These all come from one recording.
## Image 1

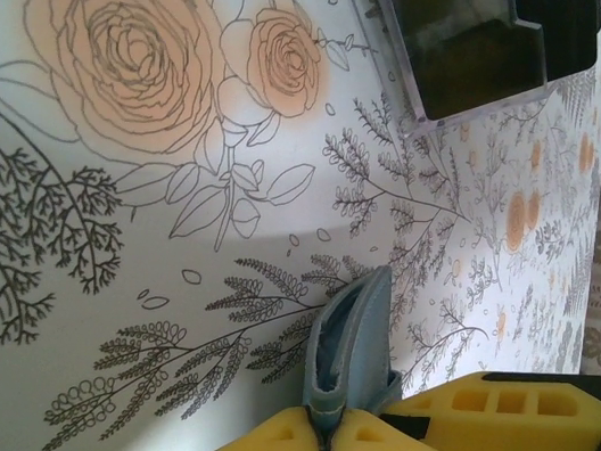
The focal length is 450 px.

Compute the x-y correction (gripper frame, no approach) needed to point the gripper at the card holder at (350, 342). 0.006 m to the right and 0.012 m up should do it.
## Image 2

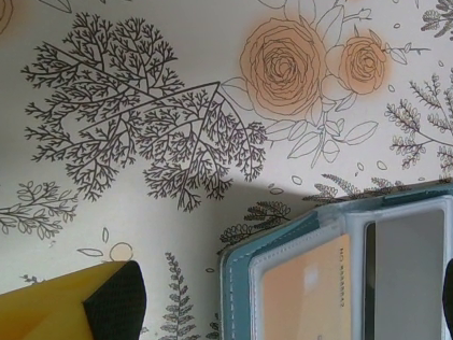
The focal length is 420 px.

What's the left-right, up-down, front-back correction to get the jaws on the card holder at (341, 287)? You'd move 0.021 m to the right, 0.063 m down and 0.056 m forward.
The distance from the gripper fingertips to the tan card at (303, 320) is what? Something like 0.069 m.
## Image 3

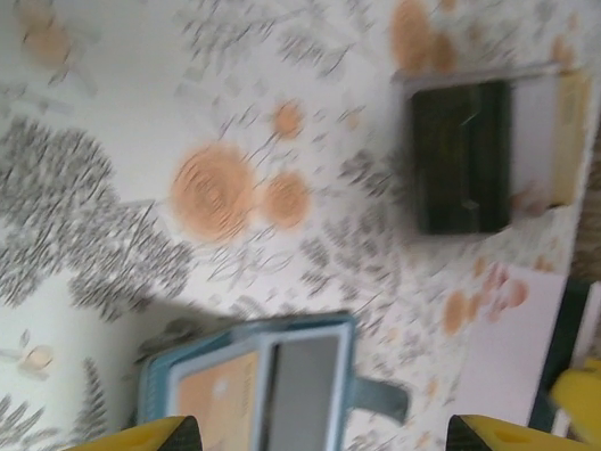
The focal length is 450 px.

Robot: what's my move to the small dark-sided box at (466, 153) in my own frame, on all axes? 0.089 m to the right, 0.021 m up and 0.204 m forward.
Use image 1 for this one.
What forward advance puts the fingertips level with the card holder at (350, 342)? 0.017 m in the pointing direction.
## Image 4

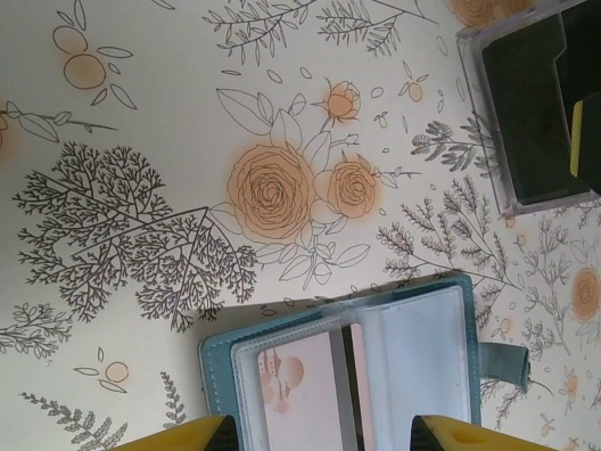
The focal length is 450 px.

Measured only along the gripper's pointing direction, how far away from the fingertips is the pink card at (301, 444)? About 0.063 m along the axis.
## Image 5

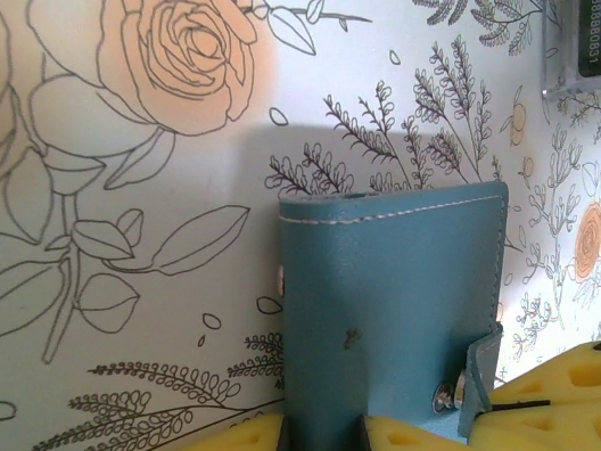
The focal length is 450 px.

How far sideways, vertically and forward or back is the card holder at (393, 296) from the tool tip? That's 0.013 m to the right, 0.029 m up and 0.008 m forward.
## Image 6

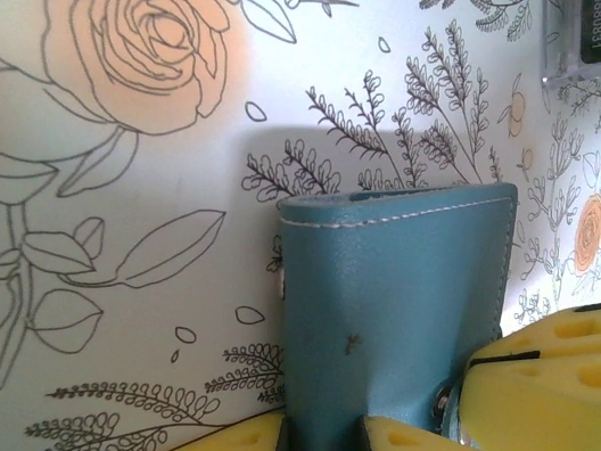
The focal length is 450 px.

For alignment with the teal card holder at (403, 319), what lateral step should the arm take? Just about 0.016 m to the right.
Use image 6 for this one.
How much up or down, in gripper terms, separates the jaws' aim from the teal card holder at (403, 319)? That's 0.024 m up, gripper frame.
